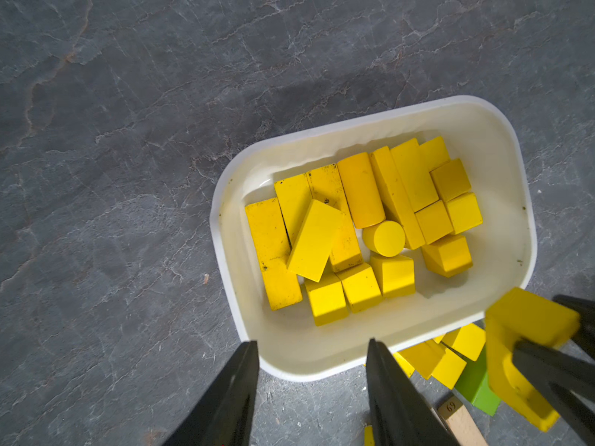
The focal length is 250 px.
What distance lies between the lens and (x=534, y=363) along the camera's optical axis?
117mm

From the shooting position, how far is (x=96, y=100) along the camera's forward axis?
0.221 metres

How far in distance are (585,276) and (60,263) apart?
1.775 feet

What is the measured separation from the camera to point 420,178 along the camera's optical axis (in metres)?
0.218

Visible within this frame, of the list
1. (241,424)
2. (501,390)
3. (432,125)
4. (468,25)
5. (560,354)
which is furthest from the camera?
(468,25)

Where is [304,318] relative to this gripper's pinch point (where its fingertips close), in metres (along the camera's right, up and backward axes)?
(0.001, -0.033, -0.132)

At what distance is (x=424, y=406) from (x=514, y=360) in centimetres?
10.4

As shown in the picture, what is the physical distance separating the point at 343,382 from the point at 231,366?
0.211 m

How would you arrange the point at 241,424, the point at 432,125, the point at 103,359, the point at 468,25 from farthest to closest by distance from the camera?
the point at 468,25, the point at 103,359, the point at 432,125, the point at 241,424

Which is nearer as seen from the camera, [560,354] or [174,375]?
[560,354]

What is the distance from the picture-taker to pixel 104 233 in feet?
0.739

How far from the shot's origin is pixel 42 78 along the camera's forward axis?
0.216 meters

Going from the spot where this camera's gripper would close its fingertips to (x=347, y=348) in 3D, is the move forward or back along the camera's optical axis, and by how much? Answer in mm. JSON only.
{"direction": "forward", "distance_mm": 96}

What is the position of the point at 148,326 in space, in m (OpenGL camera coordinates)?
(-0.132, -0.086, -0.231)

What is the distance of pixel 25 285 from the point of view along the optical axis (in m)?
0.221

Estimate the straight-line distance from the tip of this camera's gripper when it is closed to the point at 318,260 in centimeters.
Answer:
11.7

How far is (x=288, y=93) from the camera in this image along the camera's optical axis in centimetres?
23.5

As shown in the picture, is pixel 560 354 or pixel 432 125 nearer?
pixel 560 354

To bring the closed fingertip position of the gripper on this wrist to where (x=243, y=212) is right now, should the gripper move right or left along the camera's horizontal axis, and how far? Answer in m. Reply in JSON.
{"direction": "left", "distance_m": 0.053}

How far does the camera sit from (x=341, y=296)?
21.4 cm

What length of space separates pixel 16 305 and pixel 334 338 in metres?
0.265

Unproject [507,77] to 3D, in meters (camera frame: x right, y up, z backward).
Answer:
(0.230, 0.149, -0.256)

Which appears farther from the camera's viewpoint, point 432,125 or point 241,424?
point 432,125

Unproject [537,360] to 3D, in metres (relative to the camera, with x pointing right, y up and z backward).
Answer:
(0.116, -0.062, -0.115)

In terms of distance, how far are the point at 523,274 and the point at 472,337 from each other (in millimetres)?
74

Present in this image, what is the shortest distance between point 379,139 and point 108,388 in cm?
31.2

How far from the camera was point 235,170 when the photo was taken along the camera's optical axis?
0.560 feet
